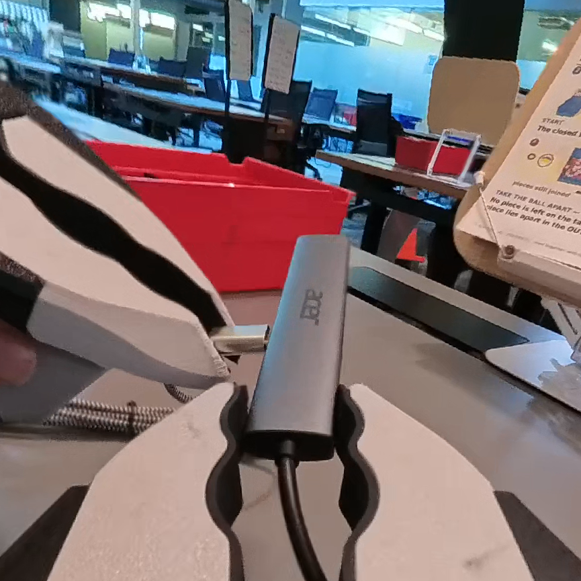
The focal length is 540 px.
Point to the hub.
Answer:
(309, 332)

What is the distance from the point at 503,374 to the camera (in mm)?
480

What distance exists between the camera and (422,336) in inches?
21.09

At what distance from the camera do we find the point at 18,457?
26.2 cm

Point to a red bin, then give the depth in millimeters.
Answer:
(226, 213), 516 millimeters

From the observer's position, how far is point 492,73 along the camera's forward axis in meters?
1.974

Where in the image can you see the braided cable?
[79, 416]

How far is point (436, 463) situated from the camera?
95mm

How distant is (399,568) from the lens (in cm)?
7.1

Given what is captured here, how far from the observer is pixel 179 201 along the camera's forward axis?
19.08 inches

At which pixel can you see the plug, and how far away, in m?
(240, 339), 0.159 m

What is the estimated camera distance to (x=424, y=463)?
0.095m
